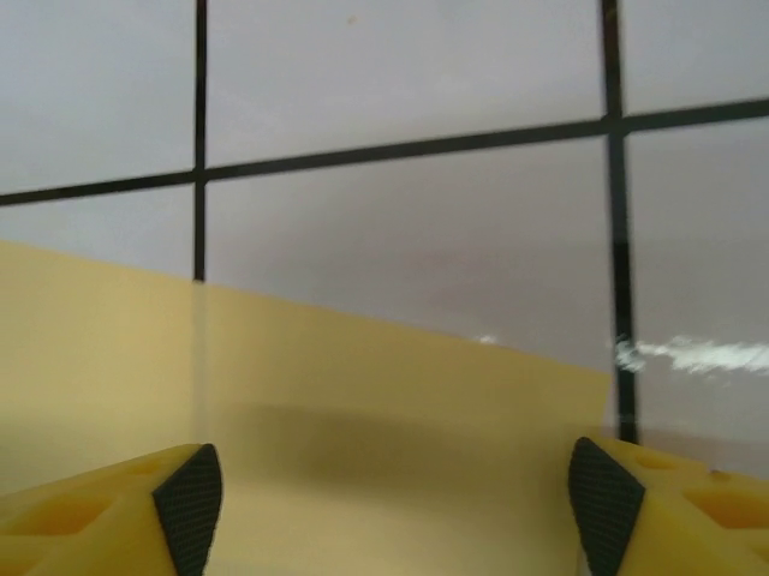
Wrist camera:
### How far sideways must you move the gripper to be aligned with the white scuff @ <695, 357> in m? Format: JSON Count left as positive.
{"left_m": -0.057}

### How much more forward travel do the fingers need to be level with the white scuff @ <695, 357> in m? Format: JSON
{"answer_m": 0.007}

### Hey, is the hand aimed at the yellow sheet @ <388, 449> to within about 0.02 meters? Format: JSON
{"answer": true}

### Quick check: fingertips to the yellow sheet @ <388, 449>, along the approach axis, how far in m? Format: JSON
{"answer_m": 0.012}

